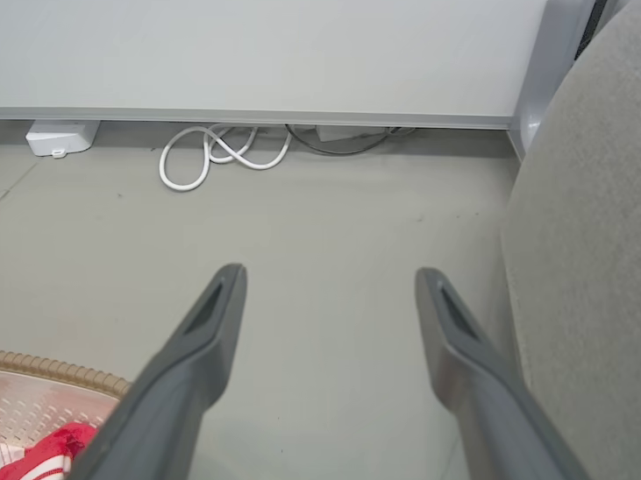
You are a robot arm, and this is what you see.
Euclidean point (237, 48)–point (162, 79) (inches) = 5
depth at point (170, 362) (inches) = 3
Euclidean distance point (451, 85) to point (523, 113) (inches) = 4
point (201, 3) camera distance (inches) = 21
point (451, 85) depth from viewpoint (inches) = 23
